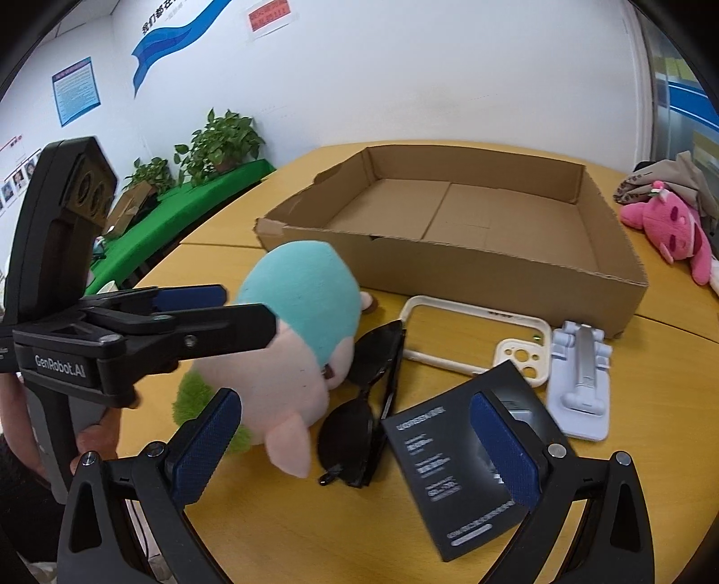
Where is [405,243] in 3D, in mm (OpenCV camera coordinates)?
(42, -58, 231)

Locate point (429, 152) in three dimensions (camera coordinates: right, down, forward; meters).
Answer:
(0.143, -0.307, 0.459)

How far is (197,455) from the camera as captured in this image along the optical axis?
0.069 m

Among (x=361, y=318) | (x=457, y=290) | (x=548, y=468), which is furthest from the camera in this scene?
(x=361, y=318)

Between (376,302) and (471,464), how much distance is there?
0.198m

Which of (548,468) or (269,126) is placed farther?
(269,126)

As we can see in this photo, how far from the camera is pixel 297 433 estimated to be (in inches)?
6.38

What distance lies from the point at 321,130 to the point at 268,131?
0.313 m

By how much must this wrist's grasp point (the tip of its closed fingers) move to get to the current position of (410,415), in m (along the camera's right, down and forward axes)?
(0.032, 0.028, 0.031)

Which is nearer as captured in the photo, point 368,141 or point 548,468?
point 548,468

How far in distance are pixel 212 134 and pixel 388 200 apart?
1137 millimetres

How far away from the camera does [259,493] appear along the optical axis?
17.7 centimetres

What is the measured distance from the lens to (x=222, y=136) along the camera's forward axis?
1002 mm

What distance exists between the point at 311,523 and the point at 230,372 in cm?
12.7

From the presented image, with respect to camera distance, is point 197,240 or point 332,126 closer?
point 197,240

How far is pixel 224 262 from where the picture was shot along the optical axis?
46.3 cm

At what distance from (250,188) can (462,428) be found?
1.401m

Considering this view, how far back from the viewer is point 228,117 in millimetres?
1042

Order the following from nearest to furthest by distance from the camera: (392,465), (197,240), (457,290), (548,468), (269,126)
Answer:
(548,468) → (392,465) → (457,290) → (197,240) → (269,126)

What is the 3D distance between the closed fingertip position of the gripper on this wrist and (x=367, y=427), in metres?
0.067

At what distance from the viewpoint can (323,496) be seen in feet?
0.561

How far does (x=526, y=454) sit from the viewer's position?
63mm

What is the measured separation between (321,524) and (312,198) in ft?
1.304

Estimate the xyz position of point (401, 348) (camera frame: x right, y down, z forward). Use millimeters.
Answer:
(38, 32, 226)

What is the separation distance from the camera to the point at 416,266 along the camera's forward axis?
0.817 feet

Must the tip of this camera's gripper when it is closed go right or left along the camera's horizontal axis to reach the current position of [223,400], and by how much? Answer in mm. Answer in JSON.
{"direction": "left", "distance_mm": 53}

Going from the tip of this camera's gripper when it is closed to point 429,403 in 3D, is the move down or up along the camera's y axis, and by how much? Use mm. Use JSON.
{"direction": "down", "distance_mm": 22}
